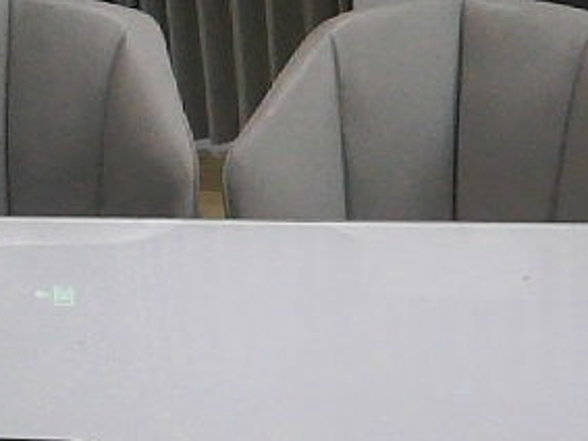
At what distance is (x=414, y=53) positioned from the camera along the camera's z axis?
1.17m

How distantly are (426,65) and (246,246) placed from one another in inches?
16.45

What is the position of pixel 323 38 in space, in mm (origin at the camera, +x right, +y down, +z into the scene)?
(34, -206, 1171)

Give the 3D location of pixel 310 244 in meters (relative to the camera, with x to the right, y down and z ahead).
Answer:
(0.014, 0.020, 0.843)

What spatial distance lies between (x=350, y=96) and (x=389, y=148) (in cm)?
7.4

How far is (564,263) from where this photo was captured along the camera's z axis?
2.540 ft

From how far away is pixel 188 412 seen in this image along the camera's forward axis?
58.0cm

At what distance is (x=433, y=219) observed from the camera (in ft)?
3.83

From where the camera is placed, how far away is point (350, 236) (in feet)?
2.82

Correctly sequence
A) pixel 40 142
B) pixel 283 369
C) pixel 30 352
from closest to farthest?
1. pixel 283 369
2. pixel 30 352
3. pixel 40 142

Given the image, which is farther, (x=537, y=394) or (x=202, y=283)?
(x=202, y=283)

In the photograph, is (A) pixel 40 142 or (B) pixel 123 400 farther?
(A) pixel 40 142

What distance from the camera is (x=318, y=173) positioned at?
1.15 metres

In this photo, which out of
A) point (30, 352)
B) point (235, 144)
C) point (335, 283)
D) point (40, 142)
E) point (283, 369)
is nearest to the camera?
point (283, 369)

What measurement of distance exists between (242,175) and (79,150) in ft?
0.71

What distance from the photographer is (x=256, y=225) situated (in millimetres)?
898

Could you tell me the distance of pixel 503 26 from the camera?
1.14 meters

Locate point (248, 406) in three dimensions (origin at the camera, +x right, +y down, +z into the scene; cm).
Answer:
(-2.6, 10.5, 58.1)

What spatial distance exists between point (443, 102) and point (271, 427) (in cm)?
68.3

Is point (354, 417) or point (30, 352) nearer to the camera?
point (354, 417)

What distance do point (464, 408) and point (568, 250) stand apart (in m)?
0.28

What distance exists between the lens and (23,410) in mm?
596

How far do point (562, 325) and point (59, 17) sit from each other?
78.6 centimetres
